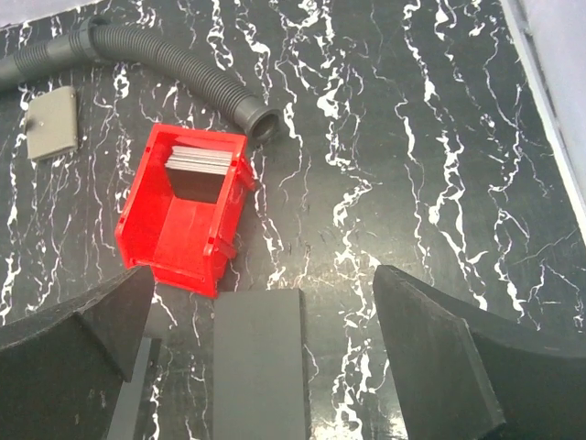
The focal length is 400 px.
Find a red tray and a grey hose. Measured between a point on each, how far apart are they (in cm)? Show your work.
Red tray: at (176, 231), depth ≈ 51.5 cm
Grey hose: at (100, 41), depth ≈ 56.8 cm
Gap in the image plane ≈ 29.9 cm
Depth gap = 56.8 − 51.5 = 5.3 cm
Straight-line distance = √(gap in the image plane² + depth gap²) = √(29.9² + 5.3²) = 30.4 cm
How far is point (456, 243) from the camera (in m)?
0.440
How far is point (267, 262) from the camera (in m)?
0.481
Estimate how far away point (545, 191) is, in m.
0.434
